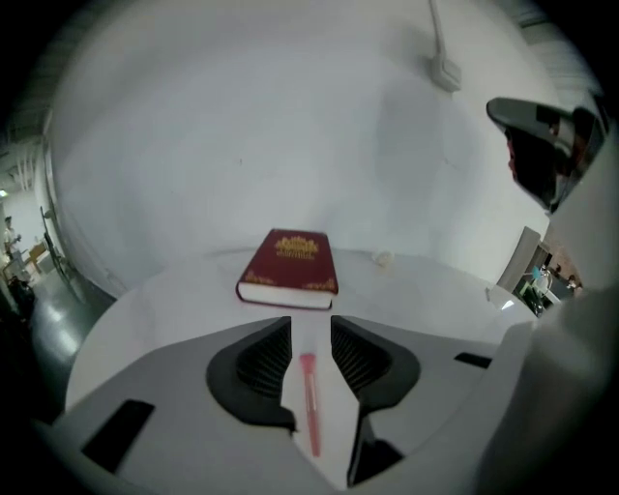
the red book at (287, 269) depth (from camera) (centimetres): 25
the spot at (335, 378) distance to camera (centimetres): 14
the spot at (432, 294) camera range (centimetres): 28
the red book at (287, 269)–the spot at (322, 262) distance (centimetres): 7
